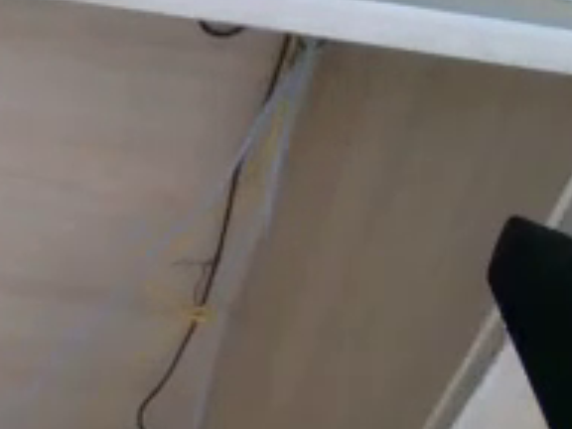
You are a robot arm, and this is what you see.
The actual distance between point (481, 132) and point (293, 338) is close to 13 in.
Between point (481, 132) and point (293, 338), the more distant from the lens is point (293, 338).
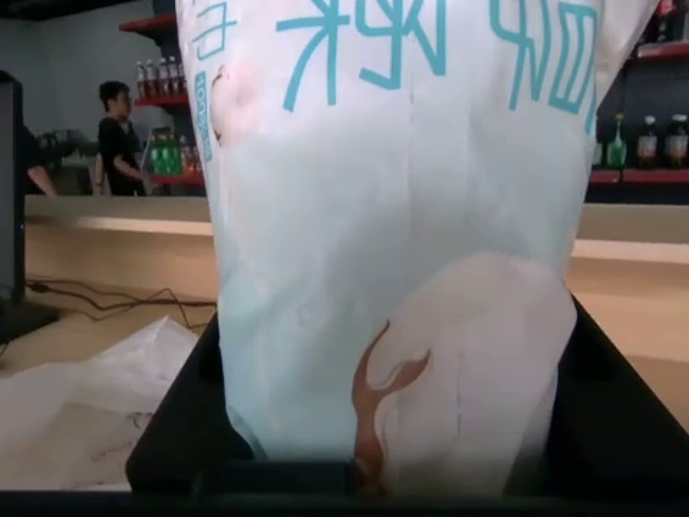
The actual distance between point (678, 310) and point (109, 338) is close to 27 in.
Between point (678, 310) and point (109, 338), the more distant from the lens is point (109, 338).
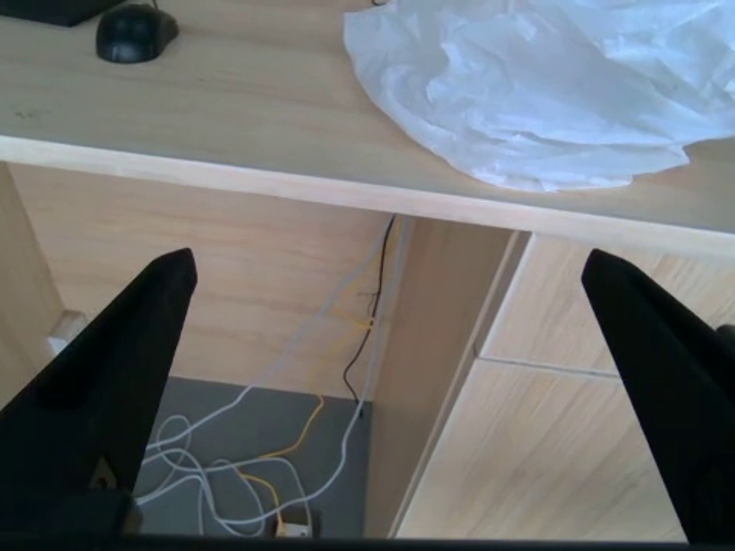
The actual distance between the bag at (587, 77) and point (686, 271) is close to 5 in.
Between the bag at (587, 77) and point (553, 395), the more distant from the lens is point (553, 395).
